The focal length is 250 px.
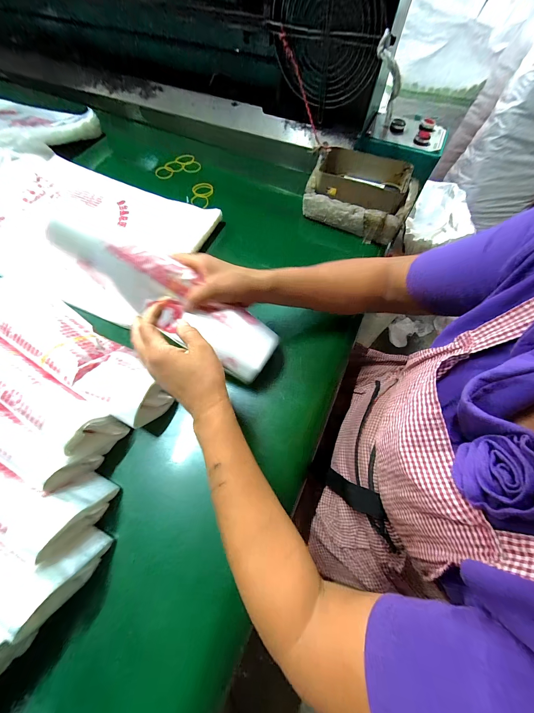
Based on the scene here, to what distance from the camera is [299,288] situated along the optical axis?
34.4 centimetres

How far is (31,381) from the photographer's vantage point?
0.302m

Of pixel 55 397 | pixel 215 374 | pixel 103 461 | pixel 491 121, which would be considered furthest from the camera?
pixel 491 121

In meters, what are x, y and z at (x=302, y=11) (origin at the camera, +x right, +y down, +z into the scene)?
(0.057, -0.553, 0.409)

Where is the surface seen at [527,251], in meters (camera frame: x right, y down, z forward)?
(0.208, -0.084, 0.204)

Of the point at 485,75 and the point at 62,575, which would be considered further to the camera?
the point at 485,75

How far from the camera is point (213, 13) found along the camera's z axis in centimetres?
45.4

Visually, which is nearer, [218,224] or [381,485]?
[381,485]

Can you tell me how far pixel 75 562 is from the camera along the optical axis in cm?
25.3

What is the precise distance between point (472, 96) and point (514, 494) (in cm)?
137.4

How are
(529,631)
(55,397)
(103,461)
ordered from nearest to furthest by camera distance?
(529,631)
(55,397)
(103,461)

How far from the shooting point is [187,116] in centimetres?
61.3

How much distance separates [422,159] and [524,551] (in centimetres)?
61.3

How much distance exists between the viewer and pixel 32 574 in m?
0.227

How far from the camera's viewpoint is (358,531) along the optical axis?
38.2cm

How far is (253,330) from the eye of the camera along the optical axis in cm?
34.6

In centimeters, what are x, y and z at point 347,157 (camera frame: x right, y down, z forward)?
(16.1, -39.9, 51.1)

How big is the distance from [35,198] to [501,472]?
2.684 feet

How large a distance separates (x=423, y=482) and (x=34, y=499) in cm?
36.5

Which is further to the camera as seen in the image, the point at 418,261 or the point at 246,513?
the point at 418,261

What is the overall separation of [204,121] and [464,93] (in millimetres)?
938

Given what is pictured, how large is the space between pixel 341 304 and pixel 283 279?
0.095 metres

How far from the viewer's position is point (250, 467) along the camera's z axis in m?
0.245
